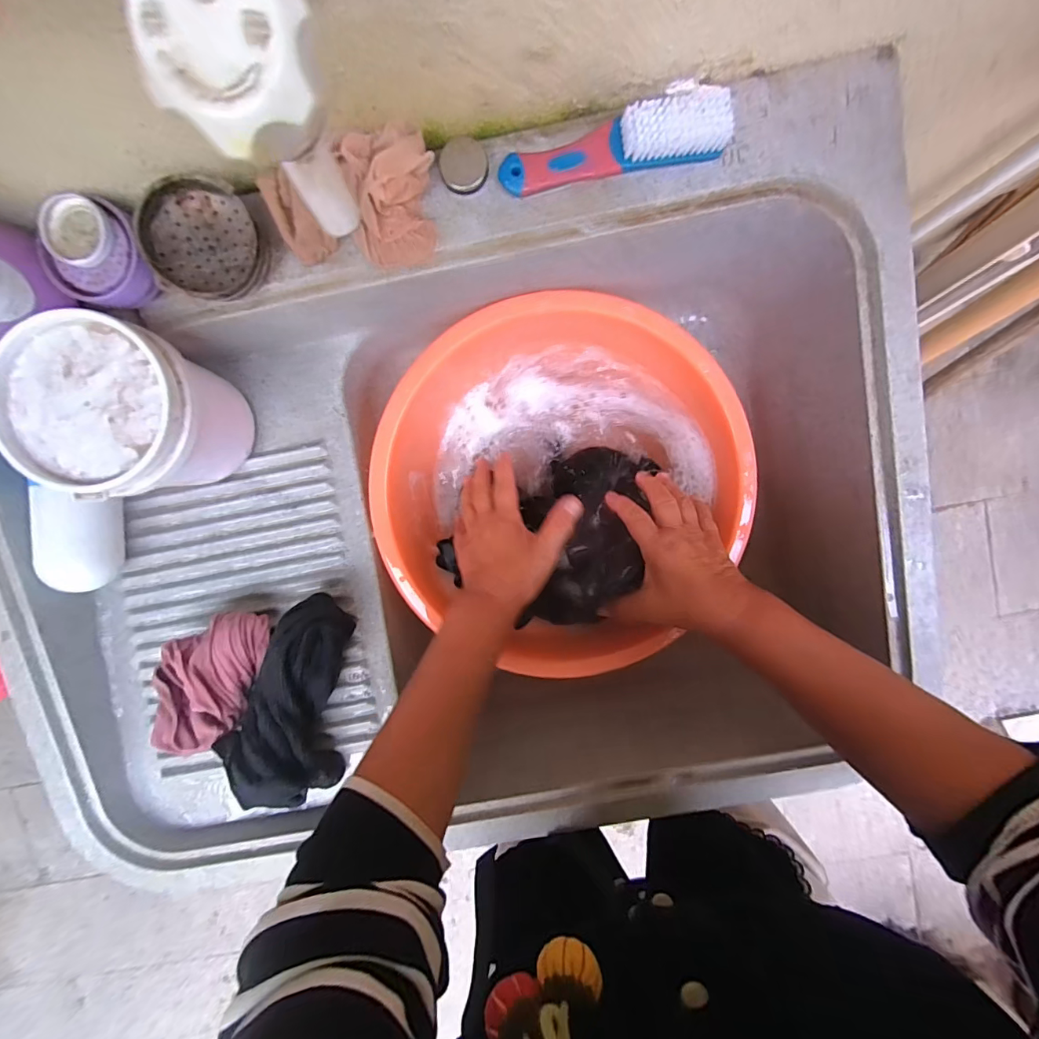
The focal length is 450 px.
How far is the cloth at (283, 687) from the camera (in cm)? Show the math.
Opposite edges: (345, 608), (244, 810)
Physical span parallel to the image plane ≈ 20.4 cm
Span in pixels = √((345 - 244)² + (810 - 608)²) = 226 px
Depth = focal length · physical span / span in pixels = 450 · 20.4 / 226 = 40.6 cm
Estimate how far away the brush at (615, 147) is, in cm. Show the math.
Opposite edges: (499, 164), (734, 117)
Physical span parallel to the image plane ≈ 16.3 cm
Span in pixels = √((734 - 499)² + (164 - 117)²) = 240 px
Depth = focal length · physical span / span in pixels = 450 · 16.3 / 240 = 30.6 cm
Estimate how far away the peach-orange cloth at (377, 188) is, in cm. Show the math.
Opposite edges: (257, 184), (428, 184)
Physical span parallel to the image plane ≈ 12.1 cm
Span in pixels = 428 - 257 = 171 px
Depth = focal length · physical span / span in pixels = 450 · 12.1 / 171 = 31.8 cm
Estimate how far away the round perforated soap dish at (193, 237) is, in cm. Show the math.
Opposite edges: (136, 234), (261, 235)
Physical span parallel to the image plane ≈ 8.8 cm
Span in pixels = √((261 - 136)² + (235 - 234)²) = 125 px
Depth = focal length · physical span / span in pixels = 450 · 8.8 / 125 = 31.7 cm
